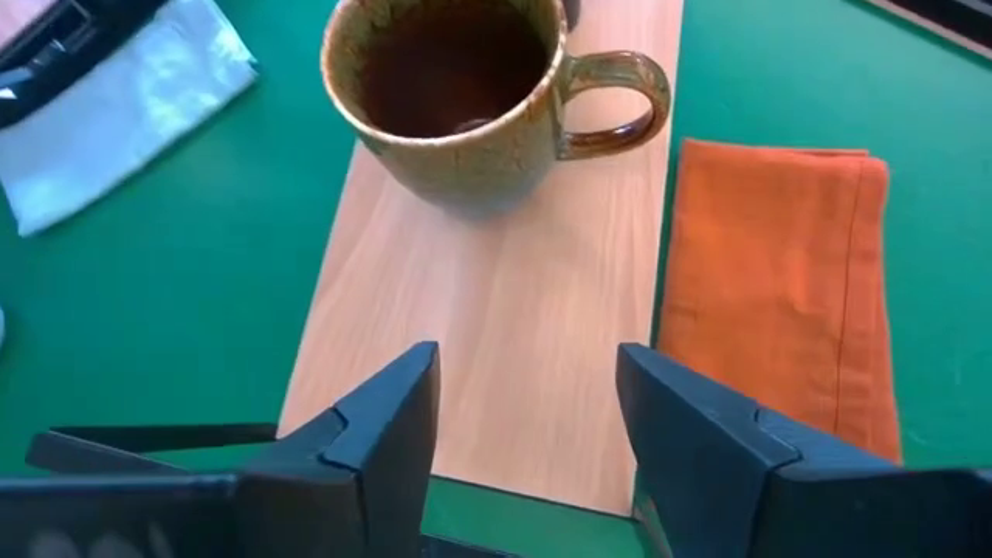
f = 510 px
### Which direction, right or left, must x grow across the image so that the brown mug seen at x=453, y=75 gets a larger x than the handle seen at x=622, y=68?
left

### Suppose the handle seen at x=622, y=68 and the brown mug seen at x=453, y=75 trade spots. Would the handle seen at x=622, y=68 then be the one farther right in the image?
no

